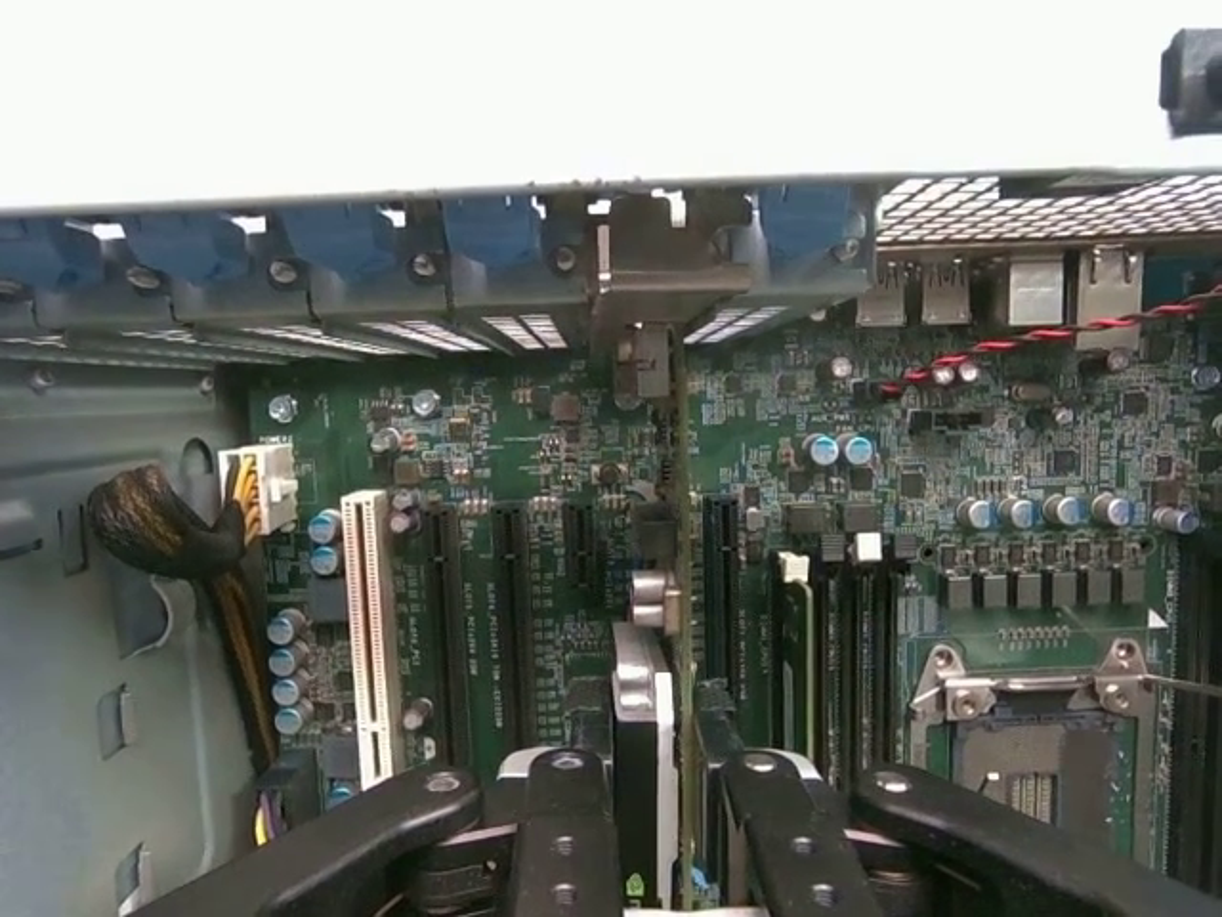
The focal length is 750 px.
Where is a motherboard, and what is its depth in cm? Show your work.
Pixel: (930, 568)
Endpoints: (294, 527), (1175, 594)
Span in the image = sqrt((1175 - 294)^2 + (594 - 527)^2) = 884 px
Real span: about 26.5 cm
Depth = focal length * real span / span in the image = 750 * 26.5 / 884 = 22.5 cm
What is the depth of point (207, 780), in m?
0.201
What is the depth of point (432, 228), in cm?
10.6
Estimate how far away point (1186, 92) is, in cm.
6.7
